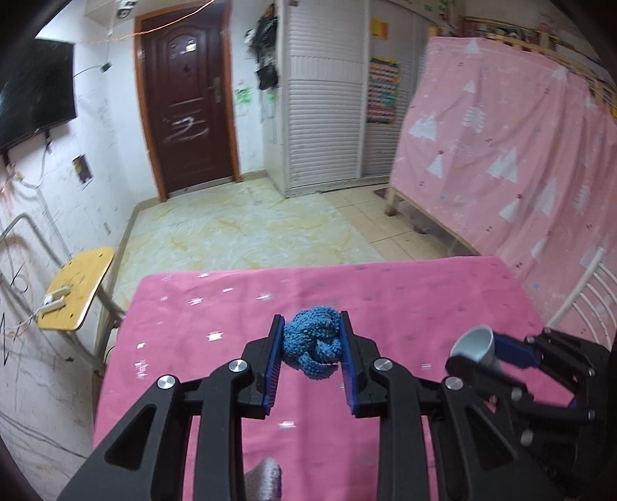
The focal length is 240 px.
**Question:** Could you estimate how far point (284, 232) is from the camera in feet?
**Answer:** Approximately 5.3 ft.

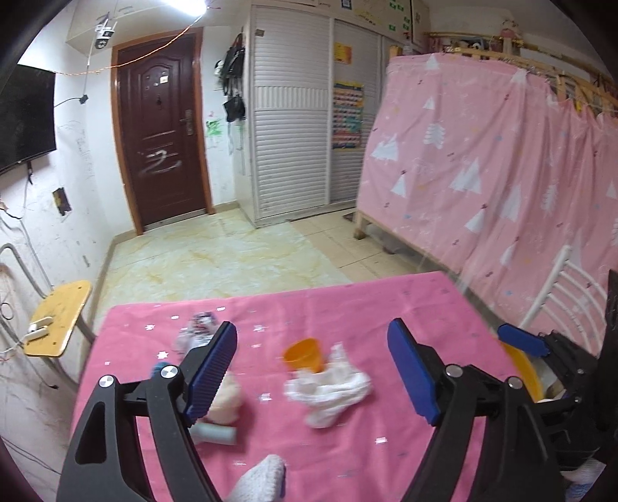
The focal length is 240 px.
**Question:** Could you estimate how far point (404, 294) is from the camera in feet?
**Answer:** Approximately 1.1 ft.

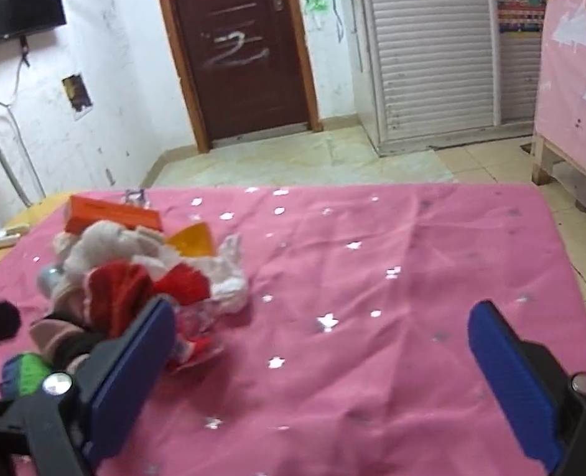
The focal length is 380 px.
**Question:** Could you estimate how far point (288, 471) is from the camera in feet?
**Answer:** Approximately 0.5 ft.

